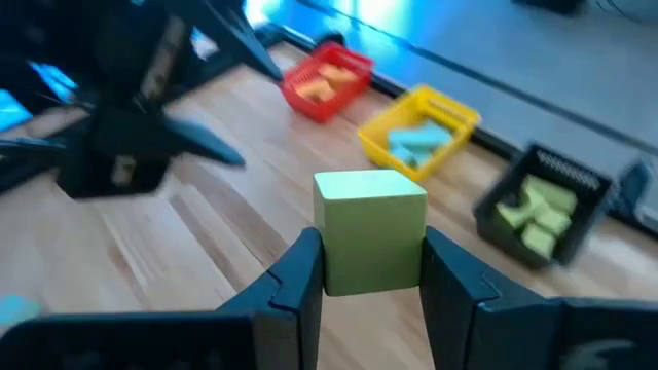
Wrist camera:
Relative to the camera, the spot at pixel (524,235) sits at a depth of 398mm.
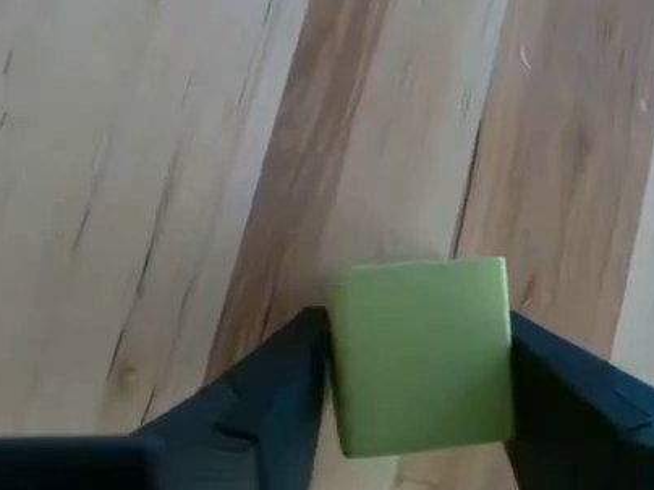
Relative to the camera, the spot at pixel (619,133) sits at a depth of 122mm.
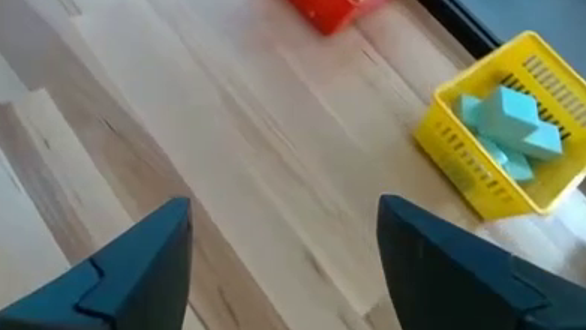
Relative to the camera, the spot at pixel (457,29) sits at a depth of 495mm.
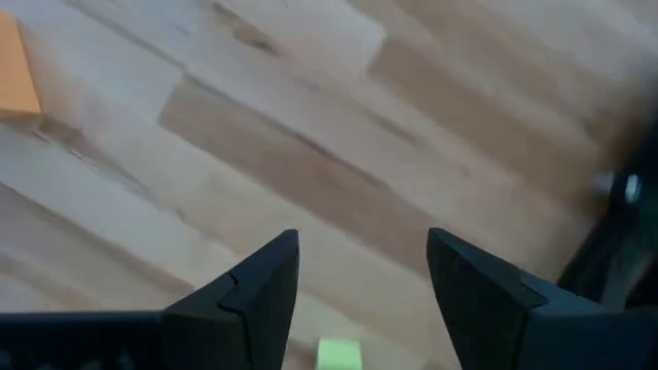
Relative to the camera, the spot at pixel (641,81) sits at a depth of 225mm.
